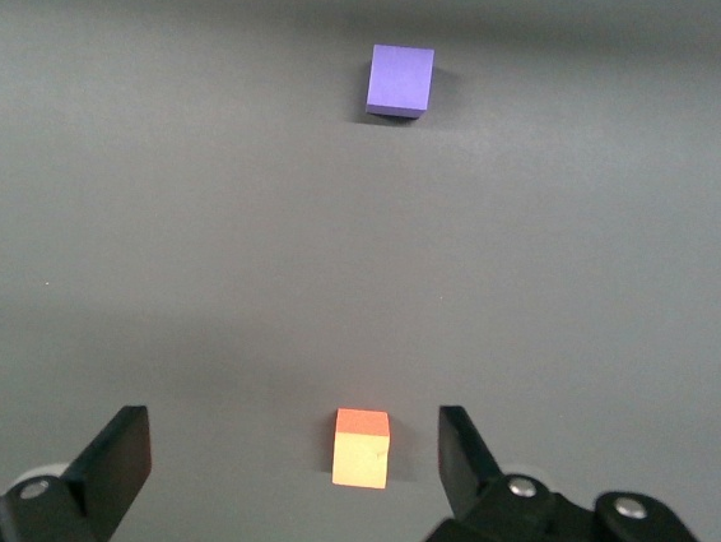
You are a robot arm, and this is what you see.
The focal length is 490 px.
**For a two-finger grasp, how wide is the purple block @ (403, 69)? Roughly is fine.**
62 mm

**How much jaw opening does the orange block @ (362, 431) require? Roughly is fine.**
58 mm

**What distance separates the orange block @ (362, 431) from the camera? Roughly is fine.**
556 mm

**How far apart, point to point, are the orange block @ (362, 431) and the purple block @ (403, 69)? Roughly is fine.**
395 mm

